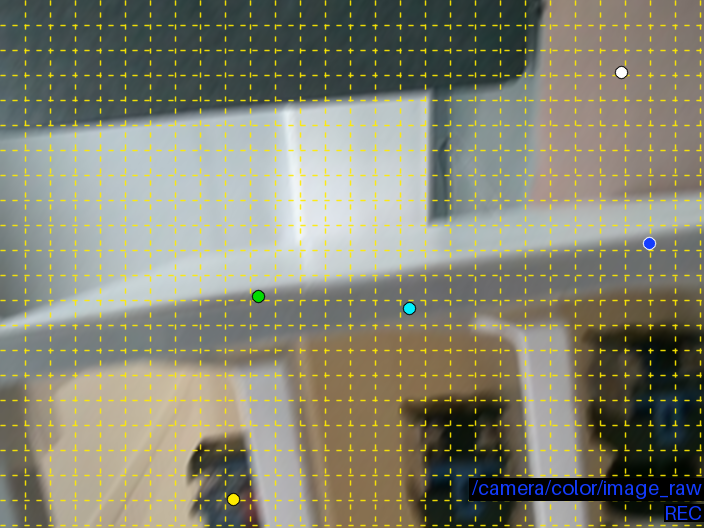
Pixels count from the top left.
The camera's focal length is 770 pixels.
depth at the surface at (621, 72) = 484 mm.
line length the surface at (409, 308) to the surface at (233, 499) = 106 mm.
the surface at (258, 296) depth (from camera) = 165 mm.
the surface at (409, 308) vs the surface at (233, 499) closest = The surface at (409, 308).
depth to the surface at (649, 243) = 173 mm.
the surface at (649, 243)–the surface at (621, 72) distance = 345 mm.
